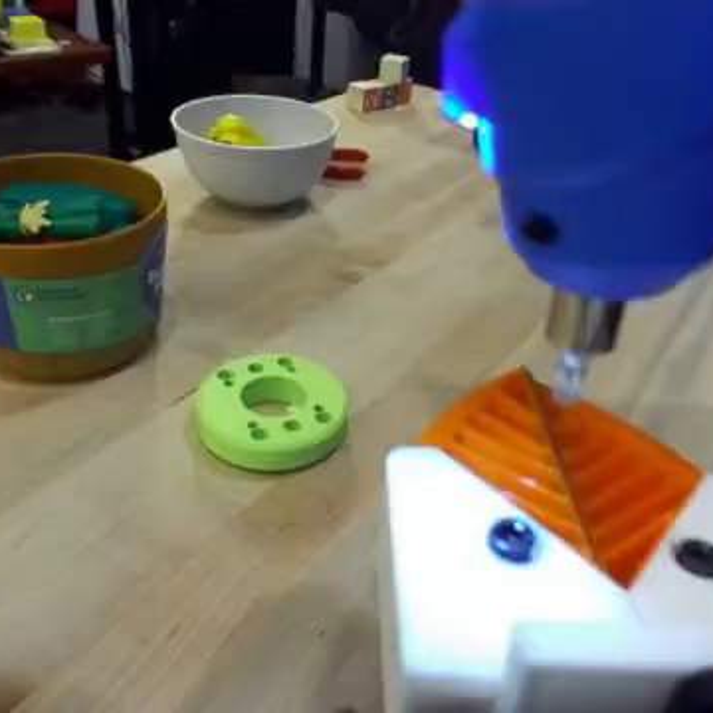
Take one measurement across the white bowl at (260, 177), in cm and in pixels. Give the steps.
Actual span ≈ 12.9 cm
Edges: (183, 151), (331, 151)
Span in the image = 331 - 183 = 148 px
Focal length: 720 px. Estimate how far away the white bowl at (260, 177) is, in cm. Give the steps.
Depth = focal length * actual span / span in the image = 720 * 12.9 / 148 = 62.8 cm
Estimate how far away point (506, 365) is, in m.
0.50
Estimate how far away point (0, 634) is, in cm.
30.8
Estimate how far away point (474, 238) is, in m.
0.66
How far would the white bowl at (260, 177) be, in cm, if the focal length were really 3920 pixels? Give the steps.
Depth = focal length * actual span / span in the image = 3920 * 12.9 / 148 = 341.7 cm
